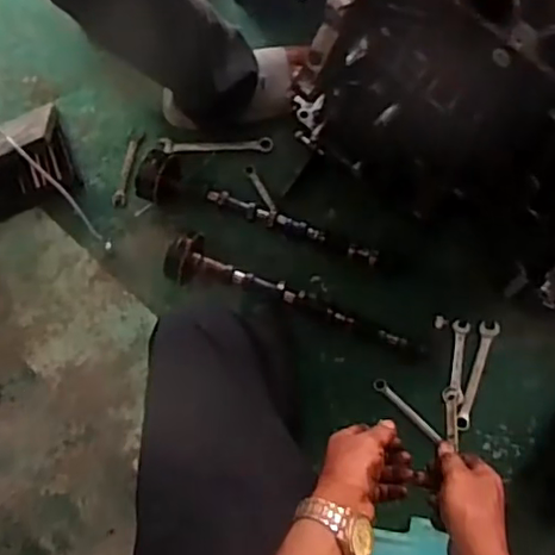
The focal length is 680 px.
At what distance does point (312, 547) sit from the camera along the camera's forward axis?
52.3 centimetres

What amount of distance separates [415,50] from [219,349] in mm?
437

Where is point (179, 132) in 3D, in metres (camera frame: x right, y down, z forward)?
(-0.171, -0.252, 1.198)

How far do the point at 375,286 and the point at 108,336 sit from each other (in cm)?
45.7

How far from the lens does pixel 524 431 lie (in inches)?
41.02

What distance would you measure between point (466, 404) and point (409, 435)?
10.2cm

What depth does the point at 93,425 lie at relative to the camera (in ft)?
3.681

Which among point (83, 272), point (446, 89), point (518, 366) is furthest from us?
point (83, 272)

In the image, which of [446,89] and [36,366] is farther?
[36,366]

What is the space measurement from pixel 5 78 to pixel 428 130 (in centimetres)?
86.0

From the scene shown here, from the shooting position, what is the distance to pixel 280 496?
640mm

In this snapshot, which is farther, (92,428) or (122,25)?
(92,428)

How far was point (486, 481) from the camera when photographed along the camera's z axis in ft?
1.977

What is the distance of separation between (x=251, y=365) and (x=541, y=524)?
56.3cm

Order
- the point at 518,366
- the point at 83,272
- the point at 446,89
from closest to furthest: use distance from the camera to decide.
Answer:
1. the point at 446,89
2. the point at 518,366
3. the point at 83,272

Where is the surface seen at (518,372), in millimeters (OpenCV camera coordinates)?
(378, 149, 1061)

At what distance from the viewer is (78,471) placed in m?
1.110

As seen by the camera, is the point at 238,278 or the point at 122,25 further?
the point at 238,278

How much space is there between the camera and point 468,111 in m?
0.838

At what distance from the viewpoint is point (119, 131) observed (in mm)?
1213

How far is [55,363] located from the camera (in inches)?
45.63

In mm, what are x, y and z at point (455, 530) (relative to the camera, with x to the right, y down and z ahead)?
(152, 216, 574)

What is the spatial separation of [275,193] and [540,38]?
0.581 m
